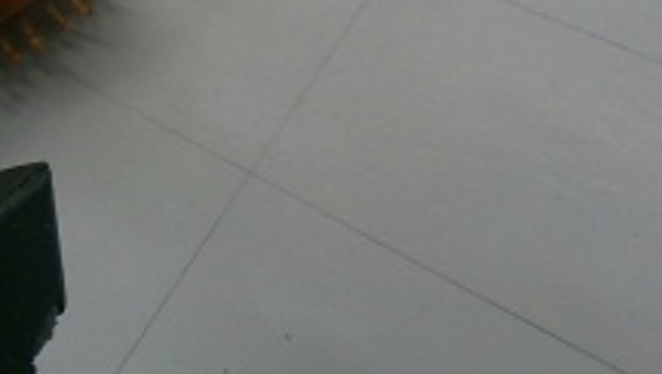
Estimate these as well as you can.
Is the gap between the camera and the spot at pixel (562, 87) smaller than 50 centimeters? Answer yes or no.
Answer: Yes
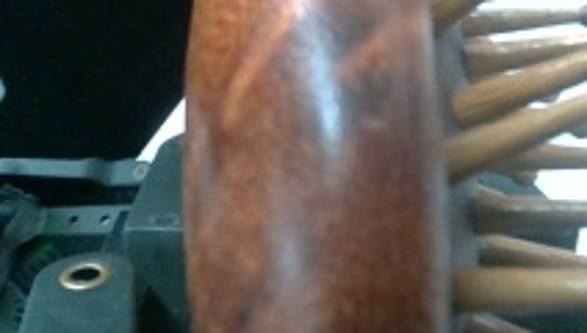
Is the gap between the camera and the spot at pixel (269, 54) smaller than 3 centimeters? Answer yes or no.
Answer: No
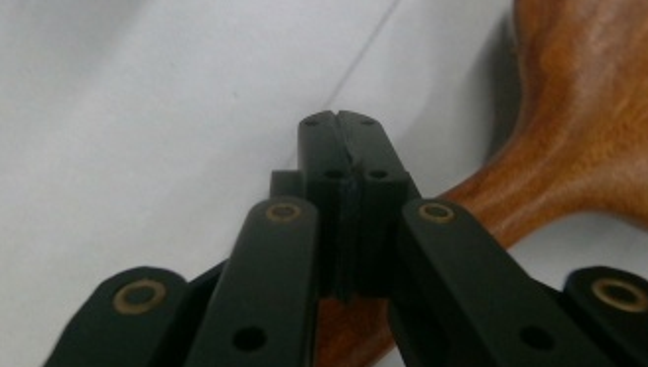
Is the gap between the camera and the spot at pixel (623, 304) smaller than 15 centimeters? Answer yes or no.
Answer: Yes
